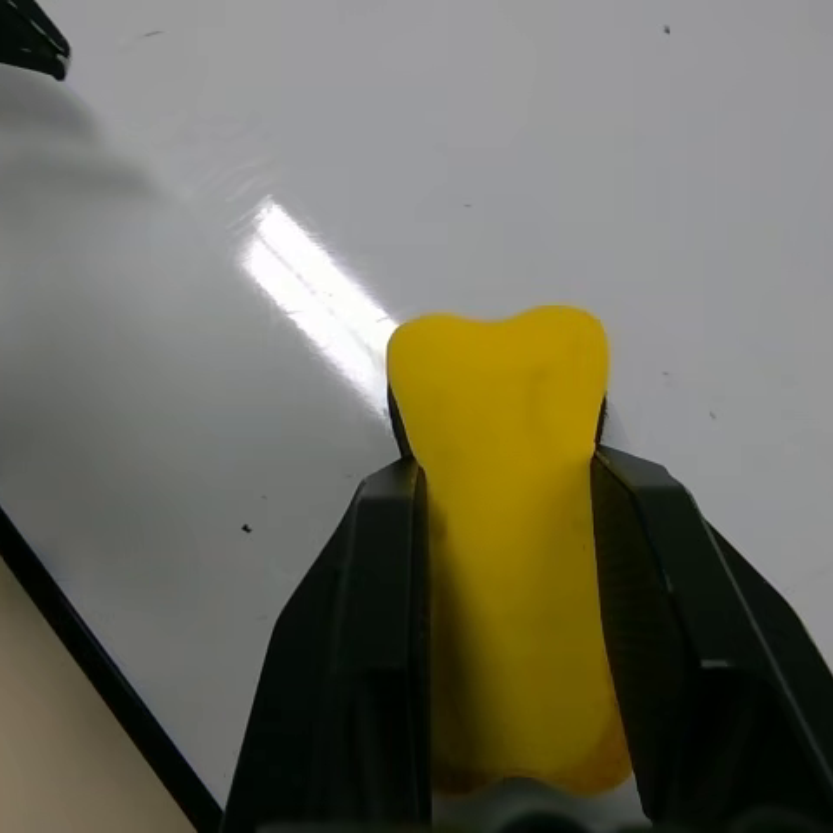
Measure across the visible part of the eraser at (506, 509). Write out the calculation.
Real span ≈ 6.3 cm
Edge pixels: (497, 322), (519, 775)
Span in pixels = √((519 - 497)² + (775 - 322)²) = 454 px
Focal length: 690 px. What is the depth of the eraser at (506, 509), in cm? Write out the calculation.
Distance from the camera = focal length · real span / span in pixels = 690 · 6.3 / 454 = 9.6 cm
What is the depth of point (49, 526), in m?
0.125
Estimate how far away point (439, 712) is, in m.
0.089
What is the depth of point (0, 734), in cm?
11.2
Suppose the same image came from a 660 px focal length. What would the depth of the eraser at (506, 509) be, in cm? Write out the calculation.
Distance from the camera = focal length · real span / span in pixels = 660 · 6.3 / 454 = 9.2 cm
